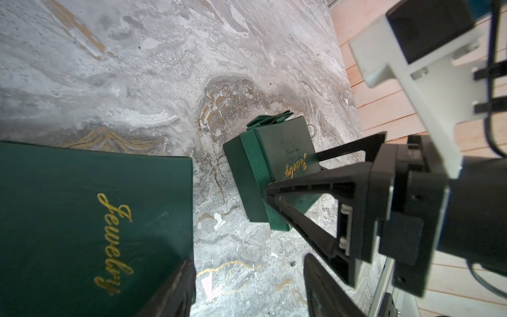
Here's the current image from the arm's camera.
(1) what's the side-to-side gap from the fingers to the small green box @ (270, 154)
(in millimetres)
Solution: Right 17 millimetres
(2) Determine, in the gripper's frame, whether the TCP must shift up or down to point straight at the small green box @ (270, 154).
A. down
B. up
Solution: B. up
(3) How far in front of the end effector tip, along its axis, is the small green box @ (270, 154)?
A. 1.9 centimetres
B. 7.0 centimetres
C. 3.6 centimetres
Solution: B. 7.0 centimetres
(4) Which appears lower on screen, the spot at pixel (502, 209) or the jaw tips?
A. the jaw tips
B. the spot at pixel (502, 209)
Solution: A. the jaw tips
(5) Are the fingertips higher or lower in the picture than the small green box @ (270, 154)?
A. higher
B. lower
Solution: B. lower
